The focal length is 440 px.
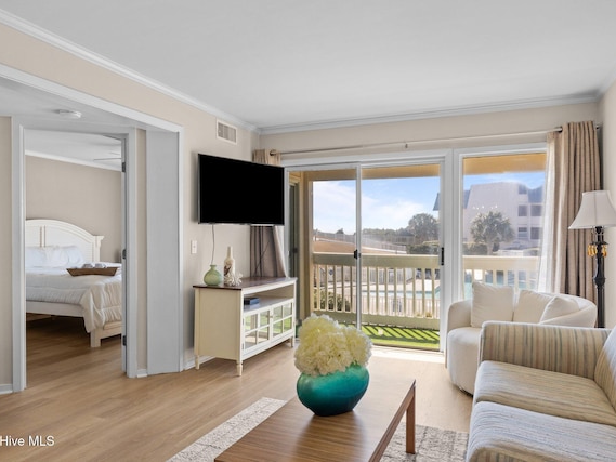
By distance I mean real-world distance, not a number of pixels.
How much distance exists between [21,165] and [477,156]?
4.07m

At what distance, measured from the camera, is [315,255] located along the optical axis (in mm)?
5146

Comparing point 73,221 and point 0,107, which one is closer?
point 0,107

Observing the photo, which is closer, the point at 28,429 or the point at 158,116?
the point at 28,429

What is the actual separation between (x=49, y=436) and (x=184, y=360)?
141 cm

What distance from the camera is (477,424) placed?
180 cm

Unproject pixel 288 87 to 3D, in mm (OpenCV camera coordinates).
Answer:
(-165, -1220, 3748)

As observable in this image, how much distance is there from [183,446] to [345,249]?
2901 millimetres

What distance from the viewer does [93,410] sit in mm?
3052

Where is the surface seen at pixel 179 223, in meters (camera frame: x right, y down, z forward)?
(-1.14, -0.07, 3.91)

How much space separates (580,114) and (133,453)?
14.4ft

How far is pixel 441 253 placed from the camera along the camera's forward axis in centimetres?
449

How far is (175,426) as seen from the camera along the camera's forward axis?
9.11 ft

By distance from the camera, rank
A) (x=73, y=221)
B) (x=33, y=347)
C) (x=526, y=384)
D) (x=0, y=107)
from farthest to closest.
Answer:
(x=73, y=221), (x=33, y=347), (x=0, y=107), (x=526, y=384)

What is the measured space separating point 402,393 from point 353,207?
2886 mm

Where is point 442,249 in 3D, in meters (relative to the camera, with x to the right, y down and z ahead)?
(1.35, 0.19, 4.48)

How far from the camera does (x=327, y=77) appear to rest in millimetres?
3524

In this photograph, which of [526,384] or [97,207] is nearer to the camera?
[526,384]

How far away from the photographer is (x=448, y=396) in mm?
3335

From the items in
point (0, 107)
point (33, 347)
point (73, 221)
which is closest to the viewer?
point (0, 107)

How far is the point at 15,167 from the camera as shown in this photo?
3442 mm

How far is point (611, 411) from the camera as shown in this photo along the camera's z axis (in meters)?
1.94

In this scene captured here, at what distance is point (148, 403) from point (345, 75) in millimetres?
2879
